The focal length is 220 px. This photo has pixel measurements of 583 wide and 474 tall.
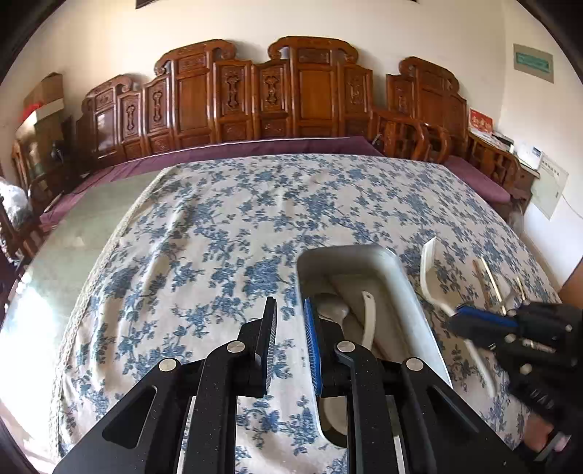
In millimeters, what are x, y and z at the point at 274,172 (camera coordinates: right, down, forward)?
(-41, -188, 535)

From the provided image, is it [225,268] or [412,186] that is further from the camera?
[412,186]

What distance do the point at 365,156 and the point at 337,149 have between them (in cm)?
39.4

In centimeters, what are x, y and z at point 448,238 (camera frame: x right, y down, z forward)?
(30.6, -1.9, 35.8)

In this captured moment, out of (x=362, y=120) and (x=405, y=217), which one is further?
(x=362, y=120)

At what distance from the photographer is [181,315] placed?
248 millimetres

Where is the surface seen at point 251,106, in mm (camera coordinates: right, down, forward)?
(-221, -791, 1062)

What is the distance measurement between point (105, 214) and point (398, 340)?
0.669 meters

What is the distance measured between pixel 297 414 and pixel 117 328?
251 mm

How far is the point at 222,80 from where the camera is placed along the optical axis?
96.8 centimetres

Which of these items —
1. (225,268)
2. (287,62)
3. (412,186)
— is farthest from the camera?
(287,62)

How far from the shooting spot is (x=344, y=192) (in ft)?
1.525

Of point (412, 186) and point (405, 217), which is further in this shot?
point (412, 186)

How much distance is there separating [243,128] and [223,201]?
2.977 ft

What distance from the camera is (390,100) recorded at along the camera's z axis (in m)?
1.063

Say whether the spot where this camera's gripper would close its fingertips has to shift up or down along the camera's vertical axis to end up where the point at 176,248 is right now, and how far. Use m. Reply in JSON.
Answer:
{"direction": "up", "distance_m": 0.034}

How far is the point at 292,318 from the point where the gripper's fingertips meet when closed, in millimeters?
130

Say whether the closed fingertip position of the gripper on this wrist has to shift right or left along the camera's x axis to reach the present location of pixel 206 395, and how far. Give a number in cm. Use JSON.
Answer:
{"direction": "left", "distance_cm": 2.5}

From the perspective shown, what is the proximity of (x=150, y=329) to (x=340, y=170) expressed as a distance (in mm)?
540

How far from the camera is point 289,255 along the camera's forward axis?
32.6 cm

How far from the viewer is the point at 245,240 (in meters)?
0.351

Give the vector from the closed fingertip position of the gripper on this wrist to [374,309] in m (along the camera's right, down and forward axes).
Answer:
(0.093, 0.034, 0.102)

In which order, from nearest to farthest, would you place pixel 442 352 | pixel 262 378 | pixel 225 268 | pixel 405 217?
pixel 262 378, pixel 442 352, pixel 225 268, pixel 405 217

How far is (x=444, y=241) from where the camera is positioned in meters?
0.351

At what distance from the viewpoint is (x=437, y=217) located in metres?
0.405

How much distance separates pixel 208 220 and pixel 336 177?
316 millimetres

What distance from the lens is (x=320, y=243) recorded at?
1.137ft
